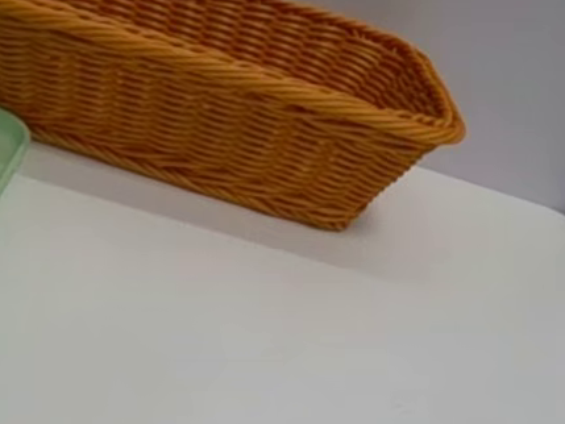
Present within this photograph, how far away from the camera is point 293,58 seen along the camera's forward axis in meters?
0.620

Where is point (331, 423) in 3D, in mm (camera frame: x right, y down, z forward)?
(20, 89, 355)

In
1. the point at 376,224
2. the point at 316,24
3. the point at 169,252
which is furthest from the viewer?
the point at 316,24

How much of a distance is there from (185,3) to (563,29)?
0.266 meters

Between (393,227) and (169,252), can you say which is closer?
(169,252)

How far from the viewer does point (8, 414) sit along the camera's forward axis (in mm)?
292

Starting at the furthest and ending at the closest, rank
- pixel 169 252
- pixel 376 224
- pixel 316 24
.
pixel 316 24
pixel 376 224
pixel 169 252

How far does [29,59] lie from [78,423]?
0.756 feet

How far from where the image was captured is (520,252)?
597 mm

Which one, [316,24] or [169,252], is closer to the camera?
[169,252]

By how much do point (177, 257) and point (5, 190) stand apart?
9.6 centimetres

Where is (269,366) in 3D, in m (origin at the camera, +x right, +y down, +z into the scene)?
(-0.006, 0.069, 0.377)

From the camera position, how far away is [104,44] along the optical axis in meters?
0.435

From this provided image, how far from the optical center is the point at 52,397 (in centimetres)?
30.9

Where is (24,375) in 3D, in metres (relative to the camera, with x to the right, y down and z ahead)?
(-0.099, 0.062, 0.314)

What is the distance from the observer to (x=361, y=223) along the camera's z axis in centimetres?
54.8

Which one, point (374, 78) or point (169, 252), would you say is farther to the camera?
point (374, 78)

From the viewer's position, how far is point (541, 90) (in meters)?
0.662

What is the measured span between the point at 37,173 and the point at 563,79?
395mm

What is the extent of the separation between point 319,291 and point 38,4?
0.671ft

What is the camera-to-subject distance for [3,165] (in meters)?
0.449

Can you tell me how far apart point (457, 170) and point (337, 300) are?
10.60 inches

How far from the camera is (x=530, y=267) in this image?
578mm
